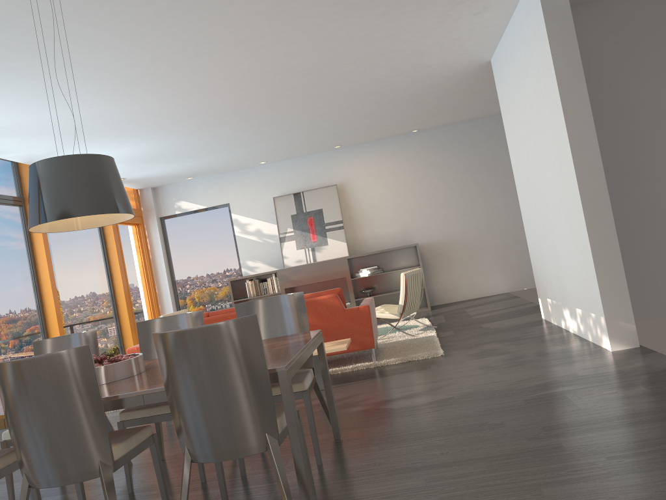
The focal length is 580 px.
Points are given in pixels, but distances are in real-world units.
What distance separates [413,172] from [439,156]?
53 centimetres

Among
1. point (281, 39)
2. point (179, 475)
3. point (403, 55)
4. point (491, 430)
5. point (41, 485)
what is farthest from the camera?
point (403, 55)

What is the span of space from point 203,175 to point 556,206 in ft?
23.1

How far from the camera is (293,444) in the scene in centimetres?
253

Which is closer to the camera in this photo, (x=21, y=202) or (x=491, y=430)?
(x=491, y=430)

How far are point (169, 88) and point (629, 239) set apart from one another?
4.79m

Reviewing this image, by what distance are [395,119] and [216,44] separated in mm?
4602

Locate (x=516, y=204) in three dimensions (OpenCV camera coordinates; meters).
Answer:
(3.27, -0.73, 10.28)

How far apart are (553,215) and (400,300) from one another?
2222mm

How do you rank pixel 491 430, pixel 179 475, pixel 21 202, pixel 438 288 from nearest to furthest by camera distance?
pixel 491 430
pixel 179 475
pixel 21 202
pixel 438 288

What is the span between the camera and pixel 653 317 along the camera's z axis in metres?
5.57

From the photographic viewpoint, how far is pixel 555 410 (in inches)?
136

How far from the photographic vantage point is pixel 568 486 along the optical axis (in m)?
2.45

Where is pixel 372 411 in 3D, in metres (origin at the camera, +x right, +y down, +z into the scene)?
(0.29, 1.21, 4.20)

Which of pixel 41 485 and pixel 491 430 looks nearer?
pixel 41 485

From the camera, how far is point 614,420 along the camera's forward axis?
10.2 feet

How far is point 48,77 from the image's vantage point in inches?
196

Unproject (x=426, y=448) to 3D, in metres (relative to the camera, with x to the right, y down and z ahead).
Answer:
(0.52, 1.14, 3.22)

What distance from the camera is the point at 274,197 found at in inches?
419

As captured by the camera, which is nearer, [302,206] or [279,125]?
[279,125]

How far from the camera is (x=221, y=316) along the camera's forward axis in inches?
232

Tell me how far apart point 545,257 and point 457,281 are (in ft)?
14.0

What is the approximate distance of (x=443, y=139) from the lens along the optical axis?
10.4m
